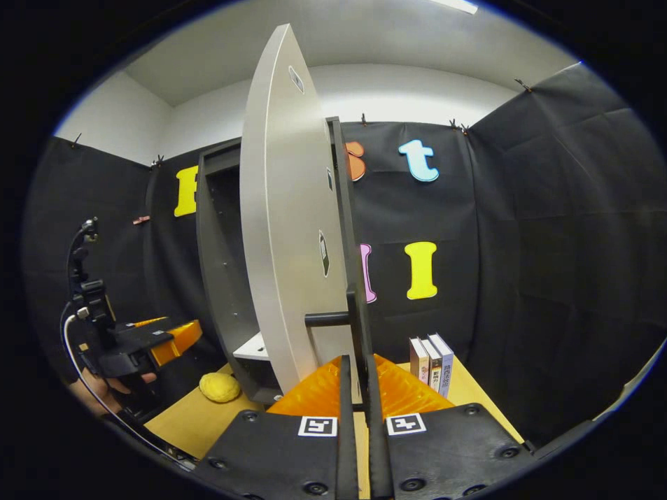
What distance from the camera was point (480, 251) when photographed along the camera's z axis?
92.1cm

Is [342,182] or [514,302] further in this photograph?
[514,302]

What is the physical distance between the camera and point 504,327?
0.728 metres

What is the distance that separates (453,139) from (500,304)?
95.8 cm

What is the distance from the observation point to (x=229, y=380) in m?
0.619

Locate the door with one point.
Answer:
[284, 229]

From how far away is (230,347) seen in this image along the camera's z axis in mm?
476

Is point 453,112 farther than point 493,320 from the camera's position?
Yes

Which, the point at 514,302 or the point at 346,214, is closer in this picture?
the point at 346,214

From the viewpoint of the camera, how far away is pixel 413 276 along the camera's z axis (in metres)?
0.936

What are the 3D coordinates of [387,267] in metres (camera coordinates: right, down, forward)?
(0.230, 0.085, 0.938)

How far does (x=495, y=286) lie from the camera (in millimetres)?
817

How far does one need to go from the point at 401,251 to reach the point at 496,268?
1.506 ft

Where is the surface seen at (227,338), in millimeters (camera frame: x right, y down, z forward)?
(-268, 245, 473)

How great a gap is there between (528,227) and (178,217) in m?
1.515

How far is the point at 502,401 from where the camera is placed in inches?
23.80

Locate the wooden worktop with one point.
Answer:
(197, 424)

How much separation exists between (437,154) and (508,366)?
46.92 inches

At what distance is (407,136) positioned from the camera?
3.034ft
